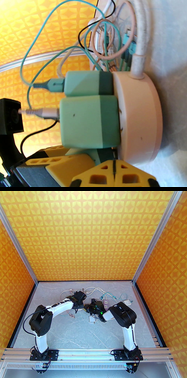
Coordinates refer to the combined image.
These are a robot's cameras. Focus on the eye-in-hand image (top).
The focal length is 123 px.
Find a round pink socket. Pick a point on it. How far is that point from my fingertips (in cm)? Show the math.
Where the fingertips would meet: pixel (113, 161), depth ≈ 9.0 cm
Round pink socket: pixel (139, 117), depth ≈ 8.0 cm
Forward = object depth - fingertip depth = 8.0 - 9.0 = -1.0 cm
Right of the fingertips ≈ 1.7 cm
Down from the fingertips ≈ -3.8 cm
Distance = sqrt(forward^2 + right^2 + down^2) = sqrt((-1.0)^2 + 1.7^2 + (-3.8)^2) = 4.3 cm
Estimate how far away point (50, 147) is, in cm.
13.9
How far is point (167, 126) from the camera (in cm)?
8.9
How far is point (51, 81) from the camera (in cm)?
10.8
